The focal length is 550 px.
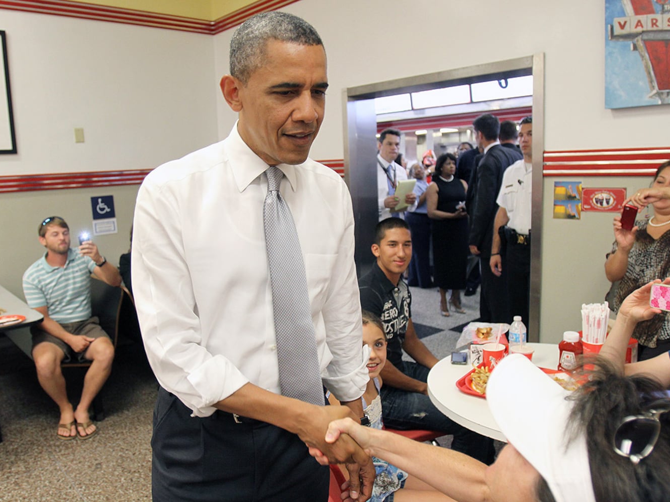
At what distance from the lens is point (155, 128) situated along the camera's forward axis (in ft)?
17.4

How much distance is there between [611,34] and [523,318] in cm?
203

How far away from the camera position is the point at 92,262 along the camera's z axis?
399 cm

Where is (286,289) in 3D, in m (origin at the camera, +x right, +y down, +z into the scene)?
(-0.11, 0.09, 1.25)

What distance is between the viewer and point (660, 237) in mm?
2715

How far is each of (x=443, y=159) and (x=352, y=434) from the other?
525 cm

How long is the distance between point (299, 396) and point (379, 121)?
9.30m

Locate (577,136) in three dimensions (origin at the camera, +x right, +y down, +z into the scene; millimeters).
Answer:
(1380, -652, 3161)

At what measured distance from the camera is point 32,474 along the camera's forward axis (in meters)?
3.02

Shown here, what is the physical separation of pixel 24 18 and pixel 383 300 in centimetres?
394

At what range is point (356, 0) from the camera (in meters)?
4.20

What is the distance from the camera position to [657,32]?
9.26 ft

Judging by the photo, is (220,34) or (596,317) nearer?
(596,317)

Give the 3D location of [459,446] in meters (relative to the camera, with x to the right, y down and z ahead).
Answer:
(0.59, 0.92, 2.61)

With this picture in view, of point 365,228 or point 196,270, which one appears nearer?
point 196,270

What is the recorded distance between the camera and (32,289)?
368 cm

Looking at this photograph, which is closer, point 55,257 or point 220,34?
point 55,257

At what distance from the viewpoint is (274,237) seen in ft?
4.12

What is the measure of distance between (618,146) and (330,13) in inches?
97.3

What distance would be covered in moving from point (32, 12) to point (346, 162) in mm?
2905

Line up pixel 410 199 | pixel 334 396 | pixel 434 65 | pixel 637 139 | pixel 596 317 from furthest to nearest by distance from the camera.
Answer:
pixel 410 199 → pixel 434 65 → pixel 637 139 → pixel 596 317 → pixel 334 396

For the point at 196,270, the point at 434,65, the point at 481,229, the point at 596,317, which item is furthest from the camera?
the point at 481,229

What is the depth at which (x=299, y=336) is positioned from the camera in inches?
50.0
